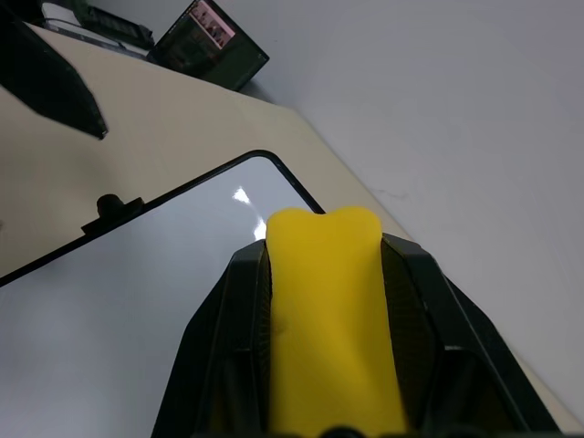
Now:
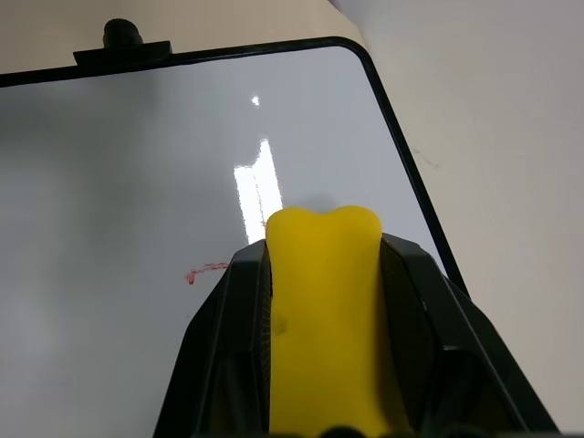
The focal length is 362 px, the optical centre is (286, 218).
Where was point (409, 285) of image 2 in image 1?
on the gripper
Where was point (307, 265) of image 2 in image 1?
moved
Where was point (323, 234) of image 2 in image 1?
moved
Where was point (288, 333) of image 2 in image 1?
moved
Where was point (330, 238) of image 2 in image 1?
moved
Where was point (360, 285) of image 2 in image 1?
moved
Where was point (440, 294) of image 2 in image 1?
on the gripper
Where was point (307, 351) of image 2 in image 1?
moved
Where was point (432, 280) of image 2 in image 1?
on the gripper
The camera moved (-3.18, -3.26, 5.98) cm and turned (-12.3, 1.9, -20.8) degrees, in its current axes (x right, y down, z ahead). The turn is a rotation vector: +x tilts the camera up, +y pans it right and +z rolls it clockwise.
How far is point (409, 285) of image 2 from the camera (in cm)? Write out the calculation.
Same point in image 1: it moves with the camera, so can't triangulate
Estimated depth ≈ 7.2 cm
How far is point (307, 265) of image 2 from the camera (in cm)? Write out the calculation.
Same point in image 1: it moved, so can't triangulate
Estimated depth ≈ 9.1 cm
